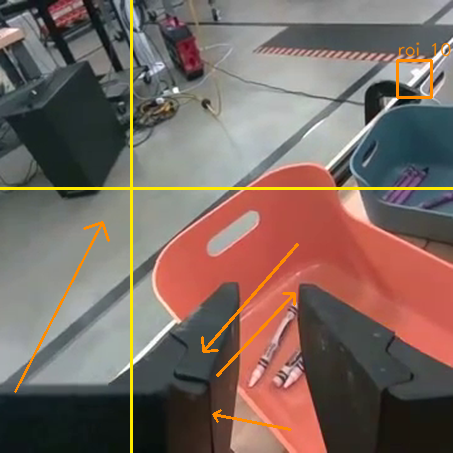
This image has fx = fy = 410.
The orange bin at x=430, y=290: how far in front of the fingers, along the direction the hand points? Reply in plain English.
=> In the pointing direction, the distance still to close between the jaws and the orange bin at x=430, y=290 is 19.6 centimetres.
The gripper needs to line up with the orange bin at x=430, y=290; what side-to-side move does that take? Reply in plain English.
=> Measured left/right from the fingertips, the orange bin at x=430, y=290 sits 14.9 centimetres to the right.
